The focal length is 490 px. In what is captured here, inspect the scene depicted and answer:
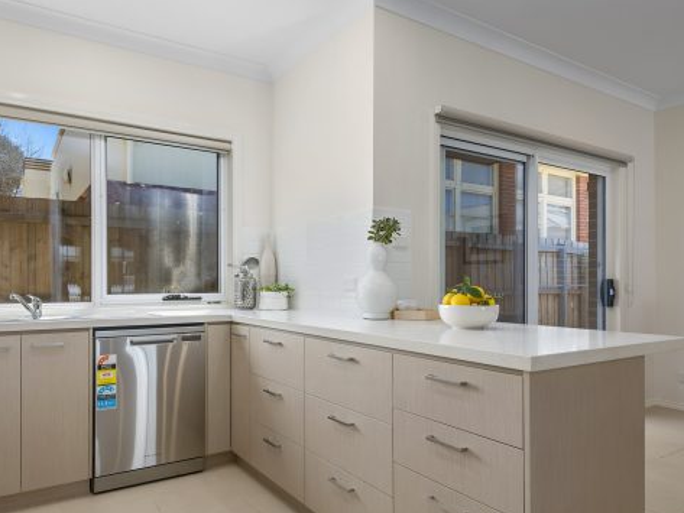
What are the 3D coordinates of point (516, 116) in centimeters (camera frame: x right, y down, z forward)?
(115, -93, 345)

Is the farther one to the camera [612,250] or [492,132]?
[612,250]

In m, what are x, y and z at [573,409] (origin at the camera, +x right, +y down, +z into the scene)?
(0.66, 0.44, 1.48)

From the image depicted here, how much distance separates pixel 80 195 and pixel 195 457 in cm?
175

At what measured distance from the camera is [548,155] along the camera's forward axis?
152 inches

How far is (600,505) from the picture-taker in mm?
1565

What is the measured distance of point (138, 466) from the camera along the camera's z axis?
247cm

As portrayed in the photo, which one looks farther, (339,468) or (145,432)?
(145,432)

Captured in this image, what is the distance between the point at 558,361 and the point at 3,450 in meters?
2.36

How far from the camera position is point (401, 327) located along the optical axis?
2126 mm

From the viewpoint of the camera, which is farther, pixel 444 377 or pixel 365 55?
pixel 365 55

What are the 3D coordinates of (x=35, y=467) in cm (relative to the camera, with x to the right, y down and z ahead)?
(-148, 102, 220)

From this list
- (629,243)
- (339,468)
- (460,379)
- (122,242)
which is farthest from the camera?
(629,243)

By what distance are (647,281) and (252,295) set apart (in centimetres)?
345

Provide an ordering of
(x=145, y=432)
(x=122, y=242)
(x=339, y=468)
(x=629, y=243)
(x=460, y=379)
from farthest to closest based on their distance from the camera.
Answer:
(x=629, y=243), (x=122, y=242), (x=145, y=432), (x=339, y=468), (x=460, y=379)

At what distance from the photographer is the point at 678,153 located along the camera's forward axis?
4530mm

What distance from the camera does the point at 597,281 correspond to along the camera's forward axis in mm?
4366

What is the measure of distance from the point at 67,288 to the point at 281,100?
1942 mm

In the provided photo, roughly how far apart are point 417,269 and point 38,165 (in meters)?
2.36

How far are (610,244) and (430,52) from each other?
8.30 ft

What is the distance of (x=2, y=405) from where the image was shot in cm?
212

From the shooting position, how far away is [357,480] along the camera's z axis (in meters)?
1.90

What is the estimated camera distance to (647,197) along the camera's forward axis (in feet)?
15.0
